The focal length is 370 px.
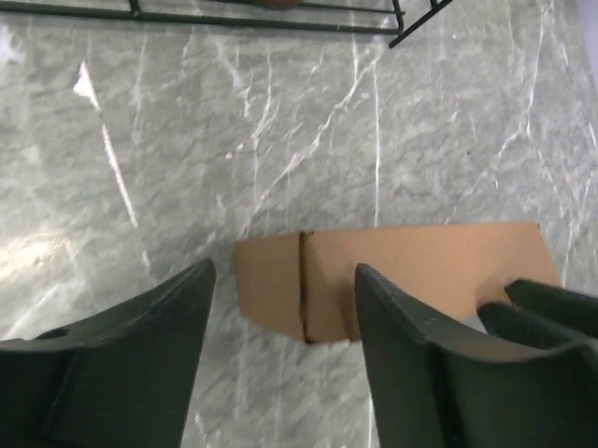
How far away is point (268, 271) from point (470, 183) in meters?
0.253

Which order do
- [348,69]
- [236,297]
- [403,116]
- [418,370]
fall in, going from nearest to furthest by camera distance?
[418,370]
[236,297]
[348,69]
[403,116]

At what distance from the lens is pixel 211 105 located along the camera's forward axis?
0.242 meters

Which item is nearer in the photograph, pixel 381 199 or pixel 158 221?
pixel 158 221

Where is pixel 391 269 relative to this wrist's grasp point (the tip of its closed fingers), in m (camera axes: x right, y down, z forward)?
(0.050, 0.003, 0.024)

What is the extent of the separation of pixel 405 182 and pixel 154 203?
20.4 cm

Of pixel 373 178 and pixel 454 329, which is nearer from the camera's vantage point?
pixel 454 329

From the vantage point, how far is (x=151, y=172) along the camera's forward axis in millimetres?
221

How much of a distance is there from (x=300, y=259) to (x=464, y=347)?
9.8 cm

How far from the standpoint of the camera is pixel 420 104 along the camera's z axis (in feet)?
1.087

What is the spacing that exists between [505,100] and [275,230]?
1.011ft

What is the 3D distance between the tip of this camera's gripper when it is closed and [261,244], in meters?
0.053

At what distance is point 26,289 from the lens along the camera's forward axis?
18.8 centimetres

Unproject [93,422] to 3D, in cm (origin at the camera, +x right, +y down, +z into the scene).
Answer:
(-3.8, 3.7, 6.8)

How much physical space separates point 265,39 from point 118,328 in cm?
24.4

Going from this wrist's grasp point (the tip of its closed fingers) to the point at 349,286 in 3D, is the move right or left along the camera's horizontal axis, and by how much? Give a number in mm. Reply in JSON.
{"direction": "right", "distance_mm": 29}

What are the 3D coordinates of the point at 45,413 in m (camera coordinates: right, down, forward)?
(-0.040, 0.029, 0.057)

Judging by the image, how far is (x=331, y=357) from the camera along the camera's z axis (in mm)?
267

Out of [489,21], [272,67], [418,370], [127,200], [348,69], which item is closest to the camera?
[418,370]

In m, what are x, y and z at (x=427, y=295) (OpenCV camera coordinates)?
(0.064, 0.034, 0.180)

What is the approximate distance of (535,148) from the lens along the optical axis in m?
0.409

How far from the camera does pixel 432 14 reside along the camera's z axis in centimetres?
27.8

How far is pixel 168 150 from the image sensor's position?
0.227 m

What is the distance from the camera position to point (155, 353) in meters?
0.092

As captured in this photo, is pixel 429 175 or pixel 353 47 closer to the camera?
pixel 353 47

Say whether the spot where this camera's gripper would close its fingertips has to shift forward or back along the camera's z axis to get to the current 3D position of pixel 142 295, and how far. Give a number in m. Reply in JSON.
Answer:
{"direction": "back", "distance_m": 0.046}

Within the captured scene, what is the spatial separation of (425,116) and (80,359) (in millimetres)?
336
